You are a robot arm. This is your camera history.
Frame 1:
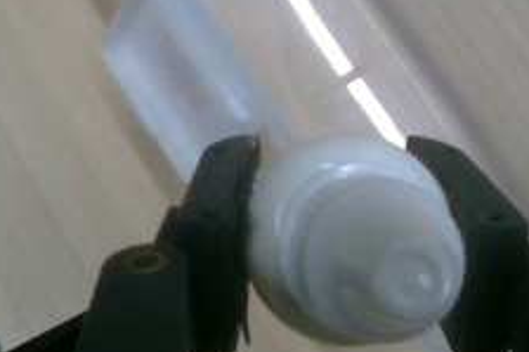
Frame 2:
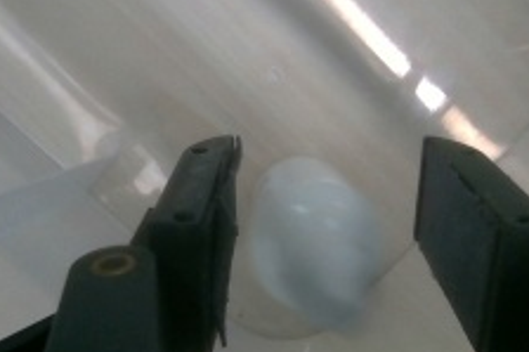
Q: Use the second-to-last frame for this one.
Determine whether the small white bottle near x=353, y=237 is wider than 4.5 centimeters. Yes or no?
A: no
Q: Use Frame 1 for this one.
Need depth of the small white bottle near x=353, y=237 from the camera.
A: approx. 7.2 centimeters
